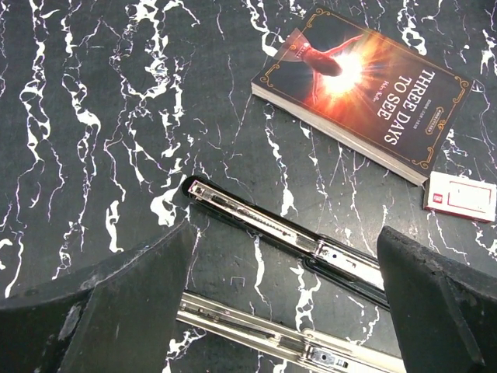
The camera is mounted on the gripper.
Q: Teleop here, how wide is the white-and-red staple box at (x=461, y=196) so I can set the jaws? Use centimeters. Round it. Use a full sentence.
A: The white-and-red staple box at (x=461, y=196) is approximately 4 centimeters in width.
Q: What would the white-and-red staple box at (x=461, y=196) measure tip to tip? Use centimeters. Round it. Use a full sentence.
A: In real life, the white-and-red staple box at (x=461, y=196) is about 7 centimeters long.
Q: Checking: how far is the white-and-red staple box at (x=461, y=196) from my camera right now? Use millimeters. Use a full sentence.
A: The distance between the lens and the white-and-red staple box at (x=461, y=196) is 337 millimeters.
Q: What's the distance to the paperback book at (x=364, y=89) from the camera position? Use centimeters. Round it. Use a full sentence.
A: The depth of the paperback book at (x=364, y=89) is 37 centimeters.
